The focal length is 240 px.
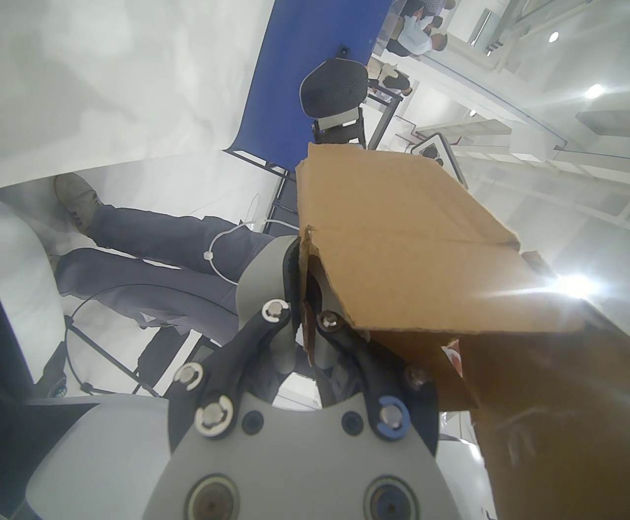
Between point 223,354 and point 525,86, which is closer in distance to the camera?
point 223,354

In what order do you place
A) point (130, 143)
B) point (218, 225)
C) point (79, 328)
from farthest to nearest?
point (79, 328) > point (218, 225) > point (130, 143)

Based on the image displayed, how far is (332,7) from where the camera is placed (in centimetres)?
42.0

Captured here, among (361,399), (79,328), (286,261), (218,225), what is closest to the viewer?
(361,399)

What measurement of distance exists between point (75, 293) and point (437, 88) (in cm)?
658.7

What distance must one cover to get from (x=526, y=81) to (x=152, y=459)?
718.1 centimetres

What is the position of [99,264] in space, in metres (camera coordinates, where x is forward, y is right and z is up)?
(0.720, -0.657, -0.016)

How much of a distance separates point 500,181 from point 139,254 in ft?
25.08

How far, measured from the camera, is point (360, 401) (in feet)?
0.21

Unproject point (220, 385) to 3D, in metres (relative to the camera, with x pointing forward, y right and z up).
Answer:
(0.067, -0.025, -0.036)

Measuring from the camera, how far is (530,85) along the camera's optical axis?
4.14 m

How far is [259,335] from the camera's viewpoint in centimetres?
8.1

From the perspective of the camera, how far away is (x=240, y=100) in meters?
0.44

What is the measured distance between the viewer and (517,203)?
5271mm

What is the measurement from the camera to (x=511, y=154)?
15.995 ft

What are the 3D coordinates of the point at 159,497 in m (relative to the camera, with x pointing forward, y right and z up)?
(0.045, -0.031, -0.050)

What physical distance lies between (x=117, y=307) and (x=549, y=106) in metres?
7.08

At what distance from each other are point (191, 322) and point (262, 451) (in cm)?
73.9

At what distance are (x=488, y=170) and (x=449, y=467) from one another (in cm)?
766.6

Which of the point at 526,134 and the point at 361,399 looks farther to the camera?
the point at 526,134

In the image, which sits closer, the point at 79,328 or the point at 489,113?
the point at 79,328

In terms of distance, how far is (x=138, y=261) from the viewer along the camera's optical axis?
75.1cm

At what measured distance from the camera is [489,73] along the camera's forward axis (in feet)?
13.84
